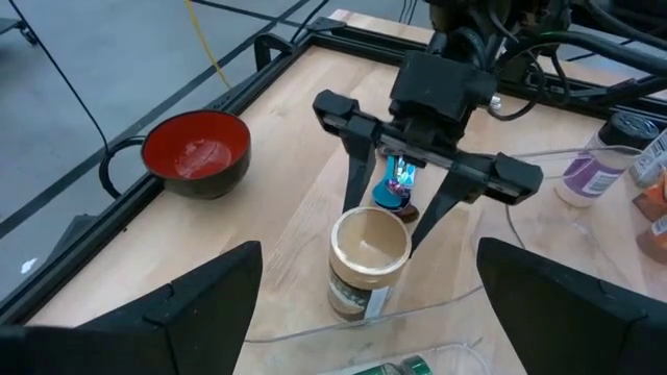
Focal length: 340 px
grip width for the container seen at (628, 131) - 4.5 centimeters
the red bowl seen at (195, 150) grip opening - 11.0 centimeters
